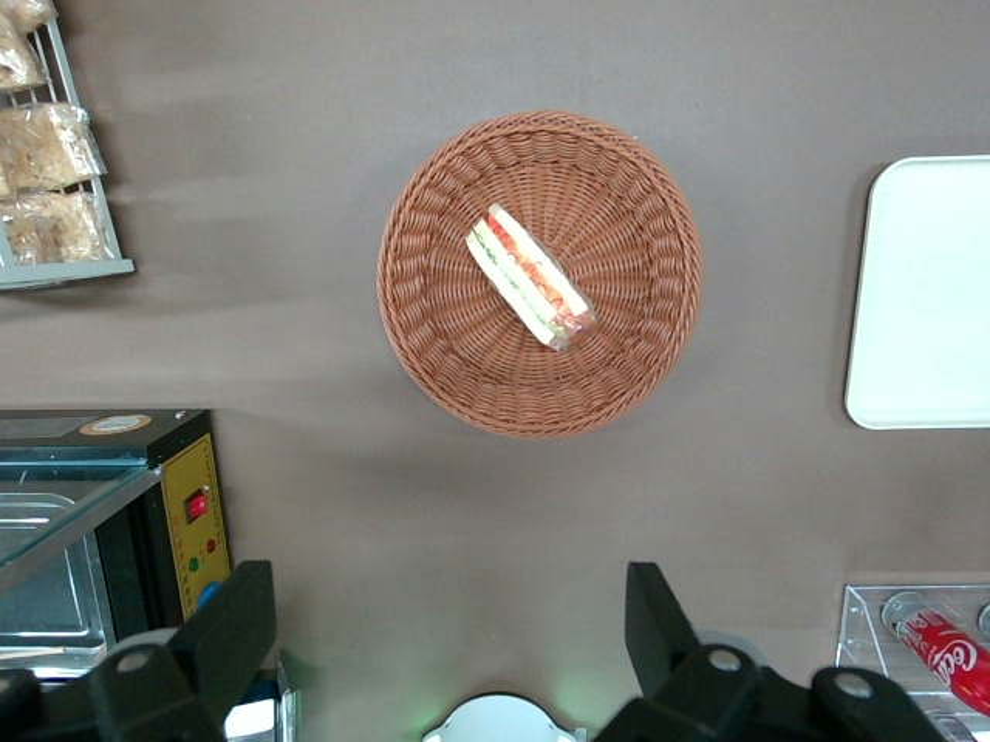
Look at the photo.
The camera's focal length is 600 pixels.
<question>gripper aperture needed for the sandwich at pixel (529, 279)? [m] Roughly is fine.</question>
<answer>My estimate is 0.05 m.</answer>
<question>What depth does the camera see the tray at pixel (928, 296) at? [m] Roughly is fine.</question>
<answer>The tray at pixel (928, 296) sits about 0.59 m away.</answer>
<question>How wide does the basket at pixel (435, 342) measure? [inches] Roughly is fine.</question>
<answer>12 in, roughly.</answer>
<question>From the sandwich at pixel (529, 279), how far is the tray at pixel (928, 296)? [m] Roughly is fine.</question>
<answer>It's about 0.41 m.</answer>
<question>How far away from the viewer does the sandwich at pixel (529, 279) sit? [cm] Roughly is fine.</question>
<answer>Somewhere near 50 cm.</answer>
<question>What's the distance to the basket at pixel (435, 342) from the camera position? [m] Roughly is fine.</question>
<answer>Estimated at 0.60 m.</answer>
